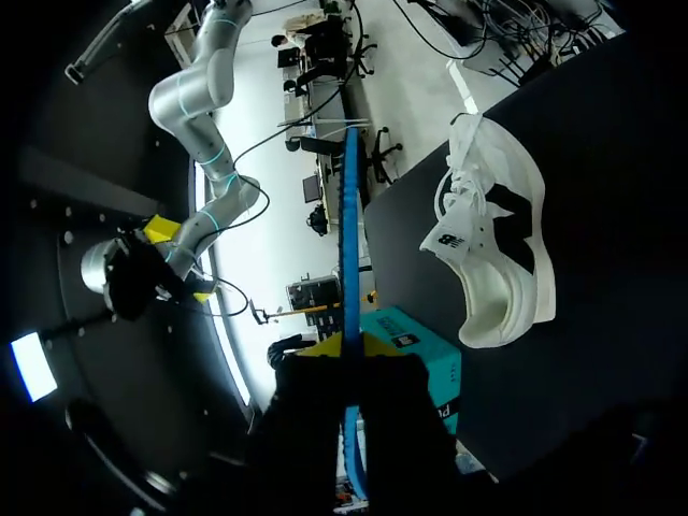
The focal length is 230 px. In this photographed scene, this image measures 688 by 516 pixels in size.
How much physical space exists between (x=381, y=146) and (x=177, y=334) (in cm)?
391.7

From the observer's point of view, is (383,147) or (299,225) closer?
(383,147)

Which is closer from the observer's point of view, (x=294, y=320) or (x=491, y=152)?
(x=491, y=152)

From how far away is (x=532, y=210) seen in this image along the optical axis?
0.603 feet

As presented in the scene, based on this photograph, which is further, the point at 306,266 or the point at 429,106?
the point at 306,266

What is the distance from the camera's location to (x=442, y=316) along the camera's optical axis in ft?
1.53

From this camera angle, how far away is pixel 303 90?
2818 mm

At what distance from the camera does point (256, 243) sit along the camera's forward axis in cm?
303.9

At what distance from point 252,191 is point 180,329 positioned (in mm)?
3336

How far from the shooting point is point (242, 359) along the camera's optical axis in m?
3.10

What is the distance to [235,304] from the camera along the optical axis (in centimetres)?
303.8

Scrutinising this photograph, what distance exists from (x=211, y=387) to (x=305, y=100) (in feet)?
15.94

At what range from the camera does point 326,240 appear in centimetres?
320.7

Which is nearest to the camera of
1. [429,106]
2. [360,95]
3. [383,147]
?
[429,106]

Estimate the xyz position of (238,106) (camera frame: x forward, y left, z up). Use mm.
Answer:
(2833, 1830, 2404)

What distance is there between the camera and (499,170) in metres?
0.19

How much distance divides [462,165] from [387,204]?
48.9cm

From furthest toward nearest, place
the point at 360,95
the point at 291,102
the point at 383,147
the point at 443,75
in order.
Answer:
the point at 291,102 > the point at 360,95 > the point at 383,147 > the point at 443,75

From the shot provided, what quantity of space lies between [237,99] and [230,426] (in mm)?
5666

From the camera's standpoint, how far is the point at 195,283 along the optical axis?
0.24 m

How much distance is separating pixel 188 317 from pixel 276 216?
2.13 metres

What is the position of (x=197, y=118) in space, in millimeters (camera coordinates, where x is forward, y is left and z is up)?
(344, 330, 291)

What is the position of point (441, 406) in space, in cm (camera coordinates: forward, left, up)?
(38.7, -20.4, -34.2)
